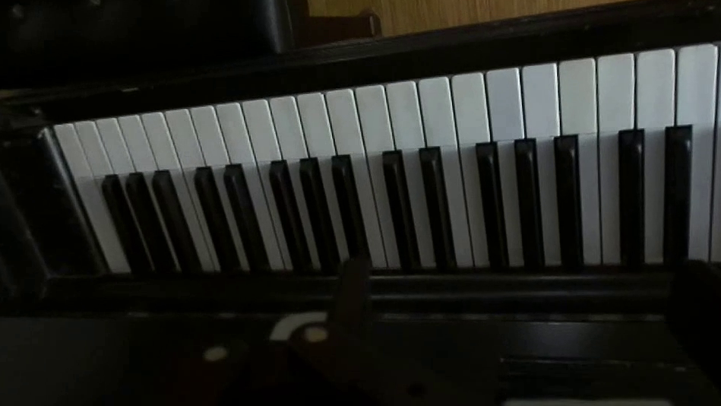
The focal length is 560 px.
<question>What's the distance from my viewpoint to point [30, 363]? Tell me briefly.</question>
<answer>Somewhere near 52 centimeters.</answer>
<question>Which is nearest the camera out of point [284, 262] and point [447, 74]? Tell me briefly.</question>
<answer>Closer: point [447, 74]</answer>
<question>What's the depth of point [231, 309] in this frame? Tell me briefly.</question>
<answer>Somewhere near 48 centimeters.</answer>
